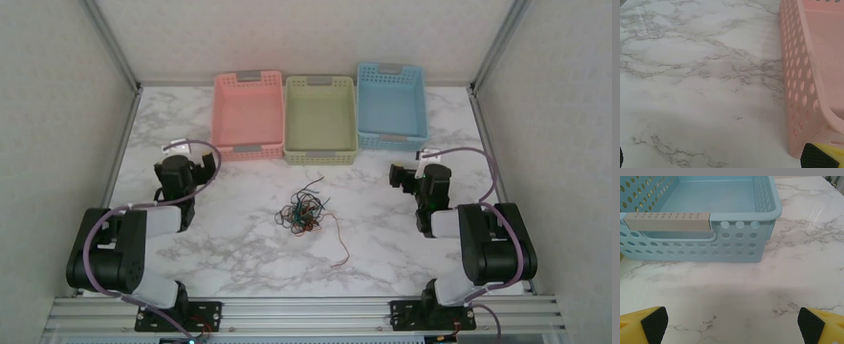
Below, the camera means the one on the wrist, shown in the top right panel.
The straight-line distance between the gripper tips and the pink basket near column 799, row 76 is eleven centimetres.
